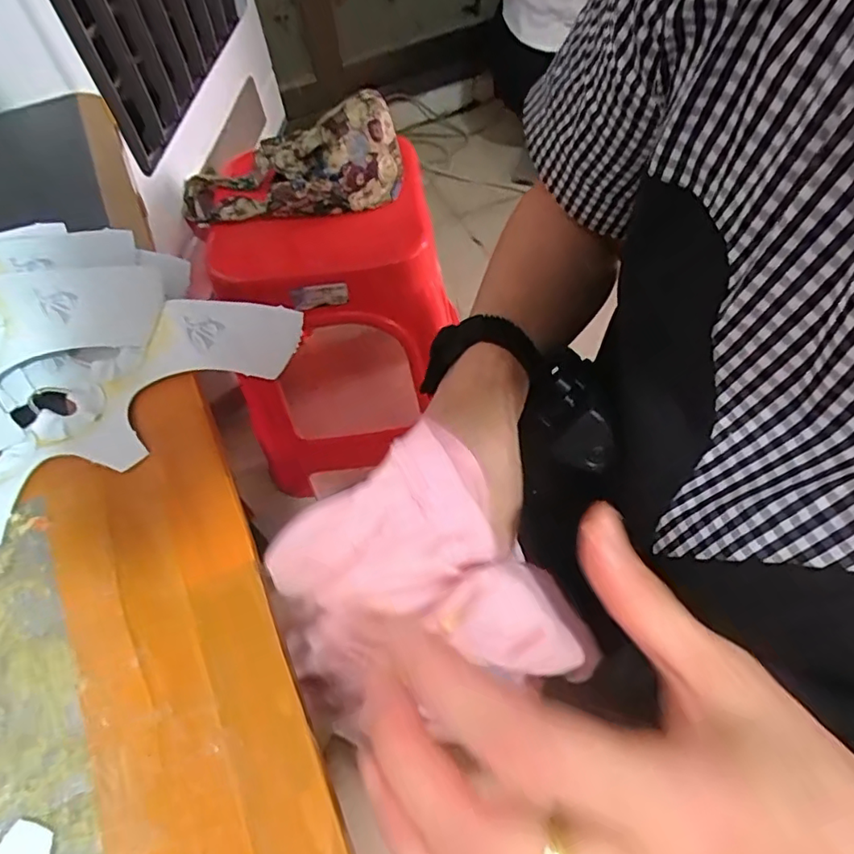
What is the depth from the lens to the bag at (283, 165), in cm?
69.5
